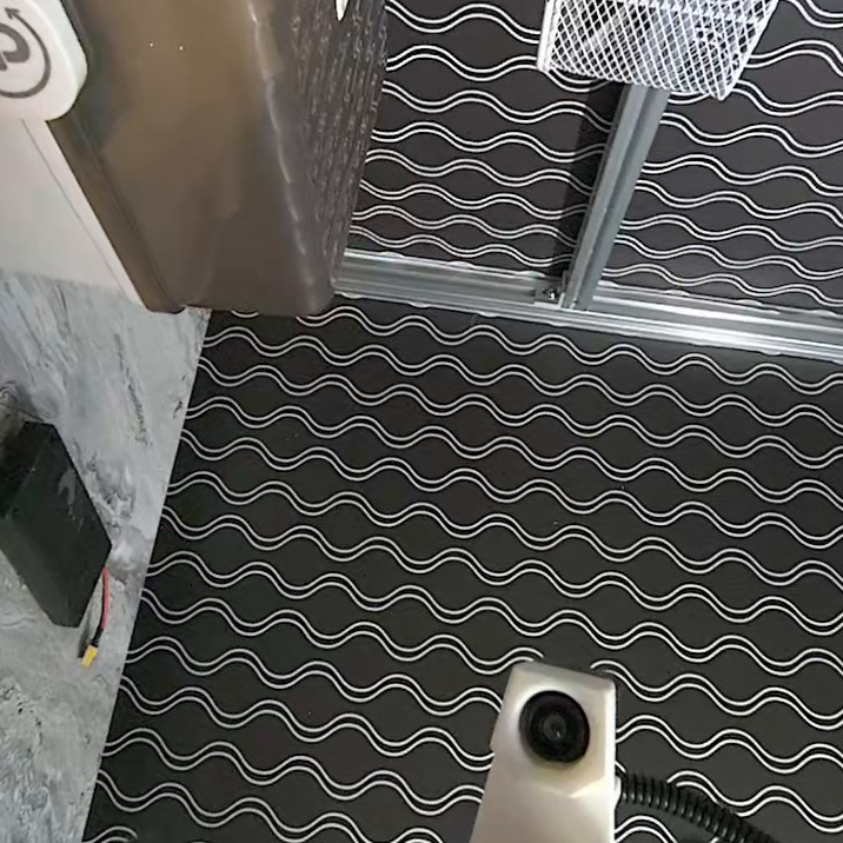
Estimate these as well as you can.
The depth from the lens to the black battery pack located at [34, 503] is 49.5 centimetres.
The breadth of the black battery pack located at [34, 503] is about 7.2 centimetres.
